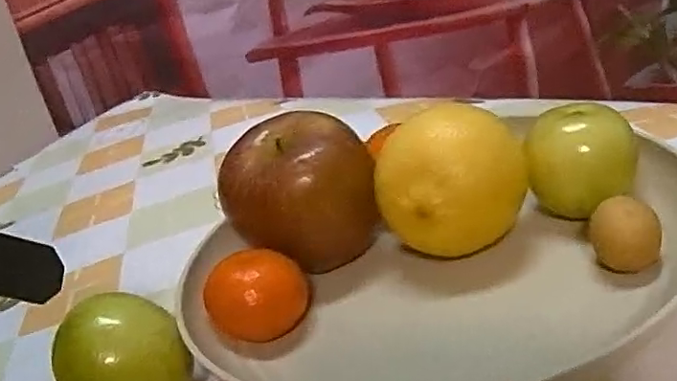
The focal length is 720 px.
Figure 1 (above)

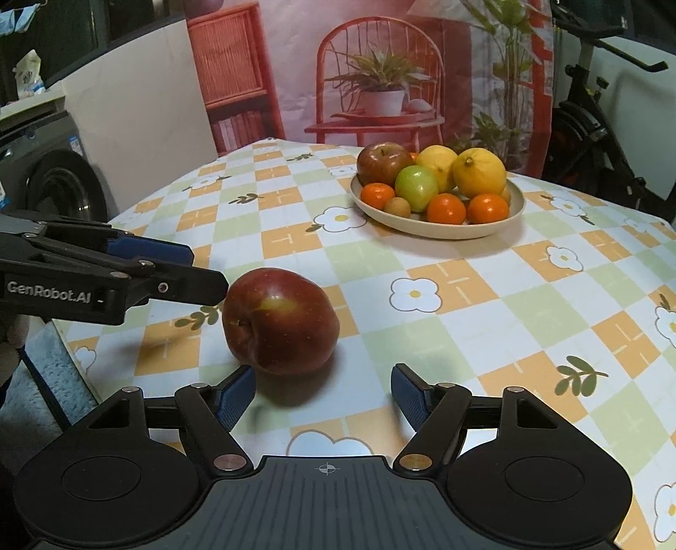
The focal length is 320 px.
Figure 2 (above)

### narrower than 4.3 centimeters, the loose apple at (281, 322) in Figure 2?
Nope.

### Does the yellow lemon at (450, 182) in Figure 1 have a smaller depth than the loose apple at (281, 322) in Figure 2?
Nope.

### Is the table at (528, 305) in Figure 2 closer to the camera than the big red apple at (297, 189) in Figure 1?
Yep.

